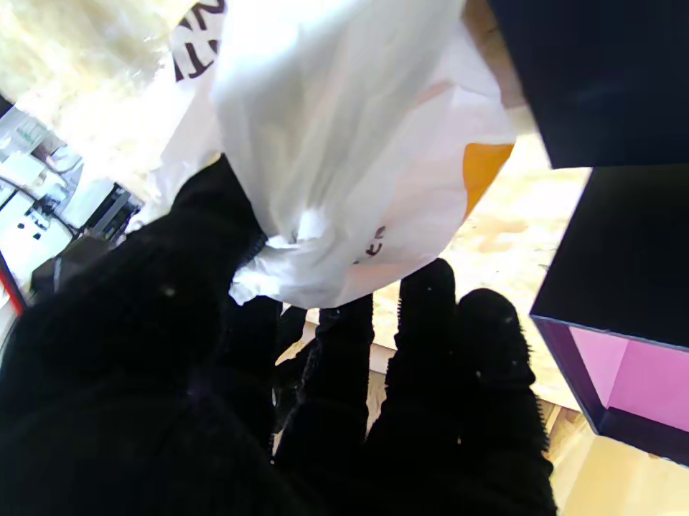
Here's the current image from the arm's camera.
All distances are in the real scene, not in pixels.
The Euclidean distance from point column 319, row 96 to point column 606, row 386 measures 9 in.
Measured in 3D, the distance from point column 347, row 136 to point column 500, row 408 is 3 in.
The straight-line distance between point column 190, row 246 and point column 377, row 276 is 2 in.
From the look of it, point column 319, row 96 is 3 in from the camera.
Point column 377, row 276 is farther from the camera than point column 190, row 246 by 2 in.
